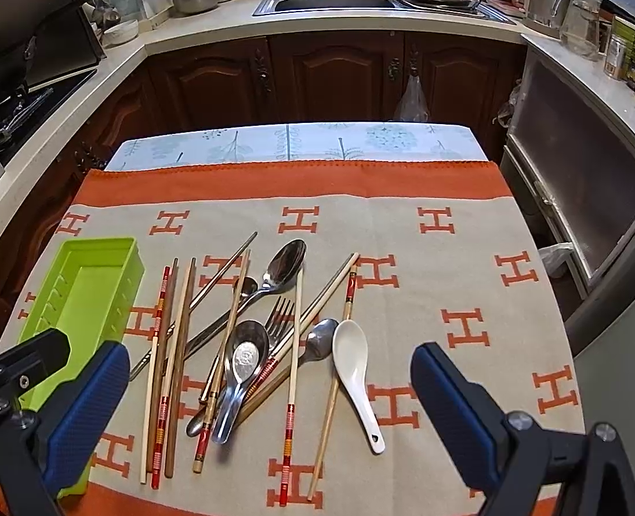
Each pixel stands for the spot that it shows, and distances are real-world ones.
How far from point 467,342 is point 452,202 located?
0.671ft

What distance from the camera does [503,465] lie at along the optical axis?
66mm

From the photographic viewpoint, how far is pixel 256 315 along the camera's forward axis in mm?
359

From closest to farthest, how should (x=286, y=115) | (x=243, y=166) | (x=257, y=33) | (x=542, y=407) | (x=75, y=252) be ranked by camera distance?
(x=542, y=407), (x=75, y=252), (x=243, y=166), (x=257, y=33), (x=286, y=115)

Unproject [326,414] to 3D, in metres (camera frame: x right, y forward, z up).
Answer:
(0.011, 0.291, -0.138)

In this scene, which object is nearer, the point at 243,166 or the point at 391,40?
the point at 243,166

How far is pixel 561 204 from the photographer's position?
2.411 ft

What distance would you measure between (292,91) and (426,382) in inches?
38.10

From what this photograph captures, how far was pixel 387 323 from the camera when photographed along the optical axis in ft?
1.15

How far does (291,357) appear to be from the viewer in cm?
32.1

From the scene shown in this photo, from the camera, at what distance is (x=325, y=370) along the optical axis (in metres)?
0.32

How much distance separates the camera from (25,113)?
1.794 feet

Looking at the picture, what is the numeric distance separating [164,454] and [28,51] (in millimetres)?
816

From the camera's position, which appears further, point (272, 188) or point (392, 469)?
point (272, 188)

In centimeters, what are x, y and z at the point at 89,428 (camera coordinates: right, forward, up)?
(-6.1, 7.5, -4.9)

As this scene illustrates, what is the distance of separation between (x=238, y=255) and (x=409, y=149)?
32.6cm

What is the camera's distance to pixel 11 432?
0.177 ft

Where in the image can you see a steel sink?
(326,1)
